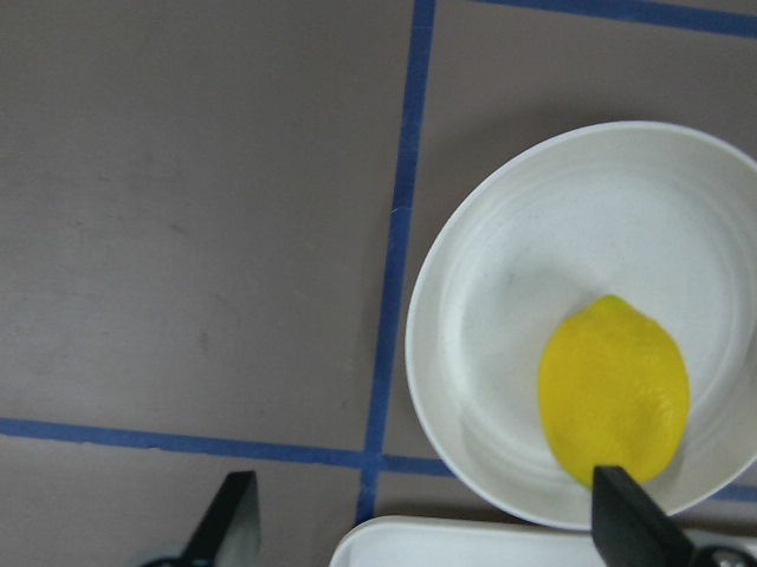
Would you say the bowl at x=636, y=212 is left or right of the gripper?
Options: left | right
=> right
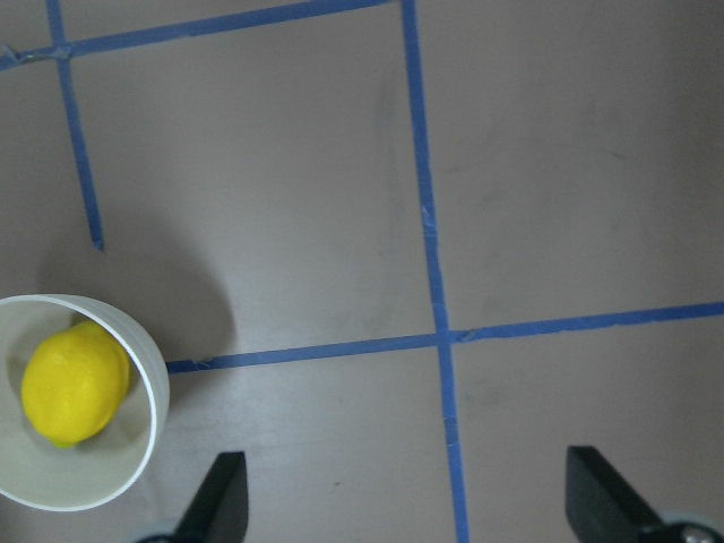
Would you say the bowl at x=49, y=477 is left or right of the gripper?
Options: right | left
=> left
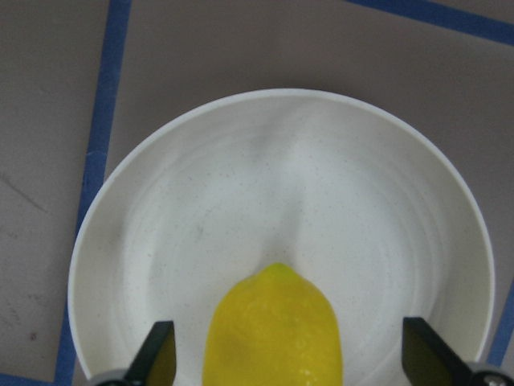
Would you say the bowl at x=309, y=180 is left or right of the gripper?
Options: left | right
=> right
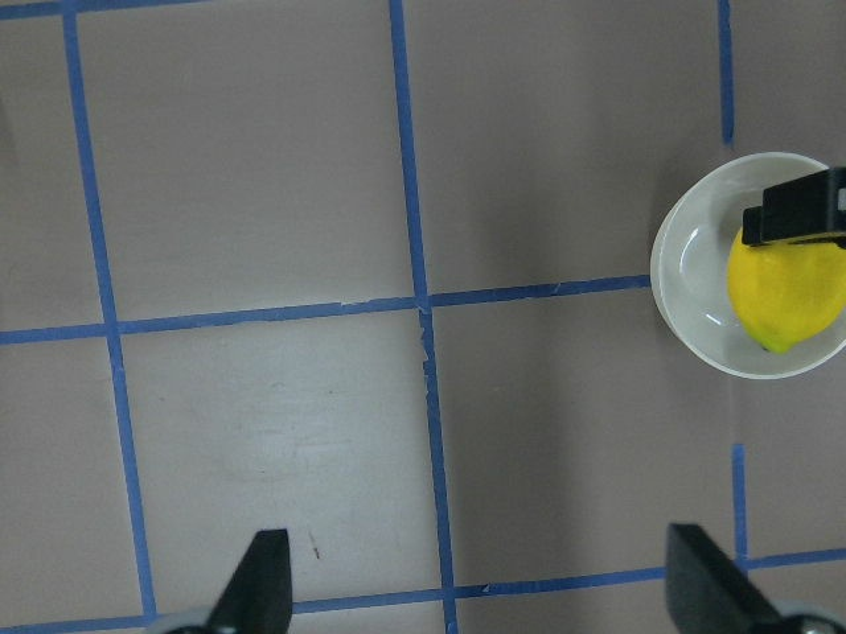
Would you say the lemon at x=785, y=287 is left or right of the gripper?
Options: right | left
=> right
